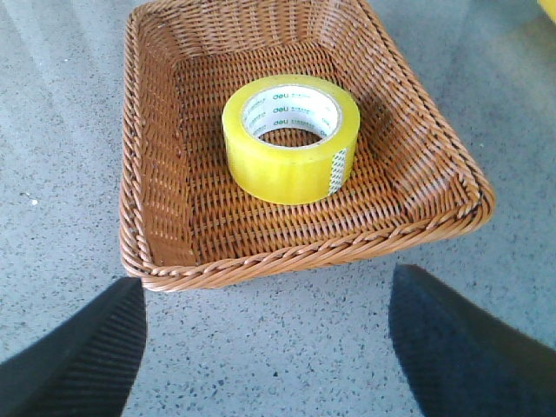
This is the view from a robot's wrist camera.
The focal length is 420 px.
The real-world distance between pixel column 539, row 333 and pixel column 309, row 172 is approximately 19 centimeters.
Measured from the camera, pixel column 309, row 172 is 31 centimeters away.
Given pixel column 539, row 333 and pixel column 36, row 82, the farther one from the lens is pixel column 36, row 82.
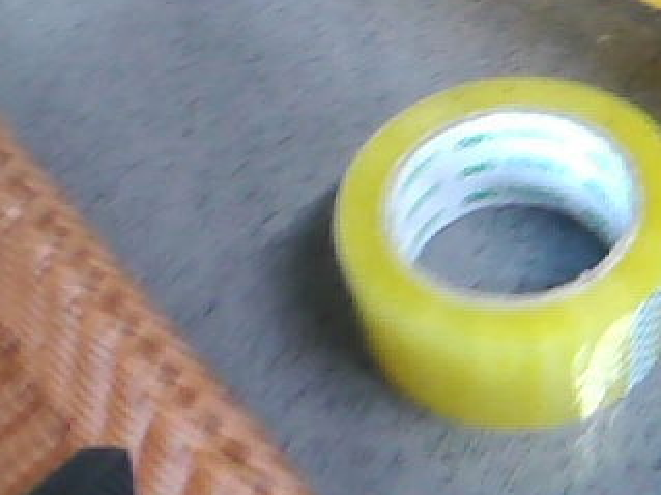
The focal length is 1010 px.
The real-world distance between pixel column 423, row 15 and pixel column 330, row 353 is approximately 18 centimeters.
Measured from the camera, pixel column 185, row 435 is 28 centimeters away.
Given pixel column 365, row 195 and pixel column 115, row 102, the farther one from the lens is pixel column 115, row 102.
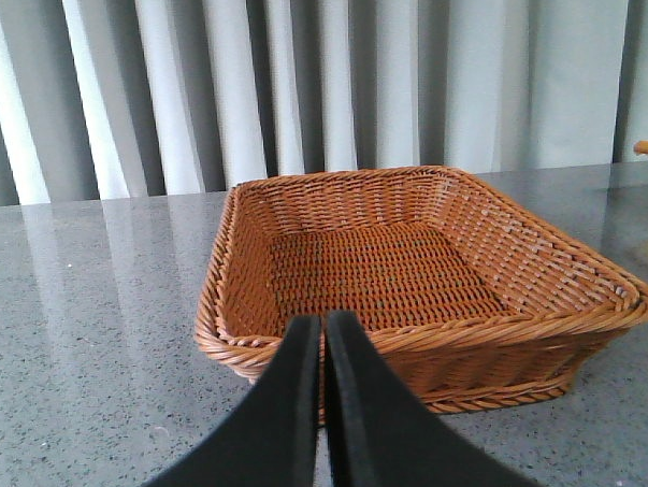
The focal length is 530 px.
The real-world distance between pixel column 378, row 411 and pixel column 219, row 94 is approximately 72 centimeters.
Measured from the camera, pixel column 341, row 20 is 70 centimeters away.
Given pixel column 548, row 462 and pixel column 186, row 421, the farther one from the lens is pixel column 186, row 421.
